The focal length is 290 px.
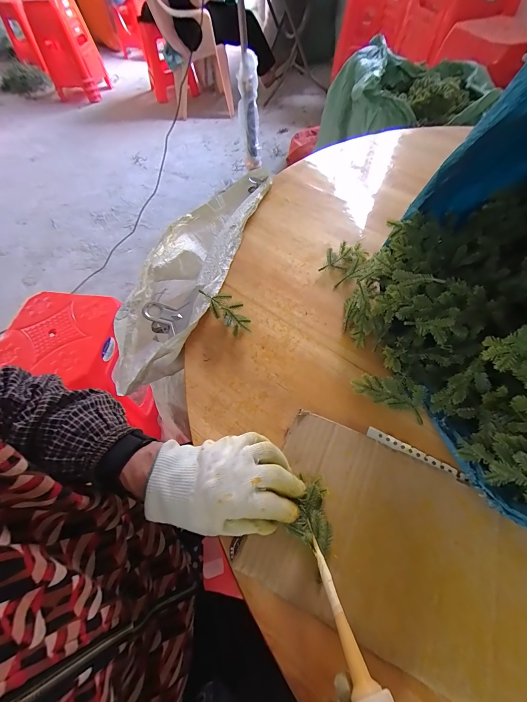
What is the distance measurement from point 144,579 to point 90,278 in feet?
4.88

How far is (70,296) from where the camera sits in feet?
2.72

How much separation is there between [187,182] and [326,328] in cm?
196.4

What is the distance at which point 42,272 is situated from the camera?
4.933 ft

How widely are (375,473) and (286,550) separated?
116mm

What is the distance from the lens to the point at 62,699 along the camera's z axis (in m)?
0.18

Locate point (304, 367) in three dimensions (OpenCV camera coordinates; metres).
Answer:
(0.054, 0.021, 0.379)

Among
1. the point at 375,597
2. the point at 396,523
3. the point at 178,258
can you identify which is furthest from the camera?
the point at 178,258

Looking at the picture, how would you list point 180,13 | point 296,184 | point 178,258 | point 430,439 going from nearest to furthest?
point 430,439, point 178,258, point 296,184, point 180,13

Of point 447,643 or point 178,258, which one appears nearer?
point 447,643

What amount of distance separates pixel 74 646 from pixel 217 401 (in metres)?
0.22

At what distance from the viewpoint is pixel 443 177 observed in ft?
1.04

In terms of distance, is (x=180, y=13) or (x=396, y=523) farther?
(x=180, y=13)

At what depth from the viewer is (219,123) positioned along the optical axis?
227.0 cm

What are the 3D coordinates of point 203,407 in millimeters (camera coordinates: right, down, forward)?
(-72, 68, 350)

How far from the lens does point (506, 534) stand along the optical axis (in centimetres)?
27.5

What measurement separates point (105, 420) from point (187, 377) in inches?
4.17

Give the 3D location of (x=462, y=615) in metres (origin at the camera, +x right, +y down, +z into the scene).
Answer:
(0.168, 0.224, 0.247)

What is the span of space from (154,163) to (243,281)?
2082mm

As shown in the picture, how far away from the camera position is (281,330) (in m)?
0.41

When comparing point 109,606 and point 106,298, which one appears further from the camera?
point 106,298

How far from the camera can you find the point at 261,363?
38.3 centimetres

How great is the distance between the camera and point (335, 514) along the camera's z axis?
0.943 feet
